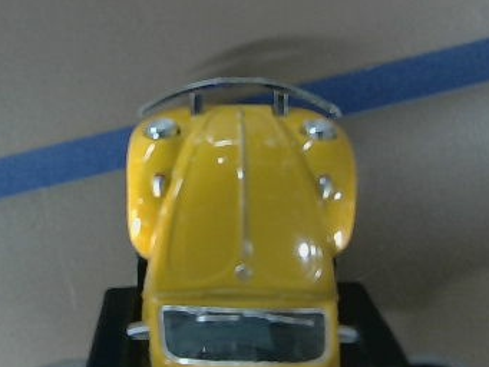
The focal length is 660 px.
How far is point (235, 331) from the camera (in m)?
0.121
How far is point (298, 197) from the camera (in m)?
0.130
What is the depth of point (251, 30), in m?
0.164
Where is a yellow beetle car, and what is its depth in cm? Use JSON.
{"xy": [241, 188], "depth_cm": 13.0}
